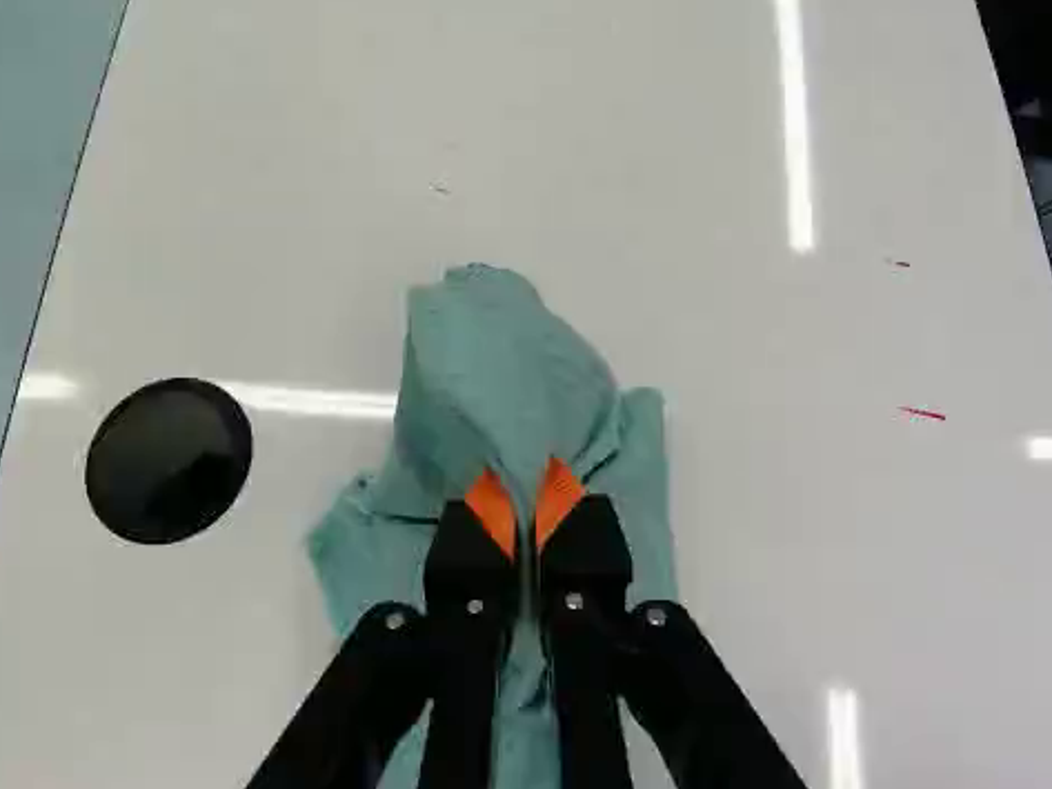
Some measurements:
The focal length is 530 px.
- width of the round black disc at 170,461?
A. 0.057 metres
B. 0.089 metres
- B. 0.089 metres
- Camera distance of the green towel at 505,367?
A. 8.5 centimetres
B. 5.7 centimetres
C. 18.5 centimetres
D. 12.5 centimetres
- C. 18.5 centimetres
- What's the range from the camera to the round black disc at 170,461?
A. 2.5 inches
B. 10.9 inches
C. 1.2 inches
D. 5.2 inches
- B. 10.9 inches
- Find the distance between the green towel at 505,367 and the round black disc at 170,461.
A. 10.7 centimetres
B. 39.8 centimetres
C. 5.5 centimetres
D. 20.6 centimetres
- D. 20.6 centimetres
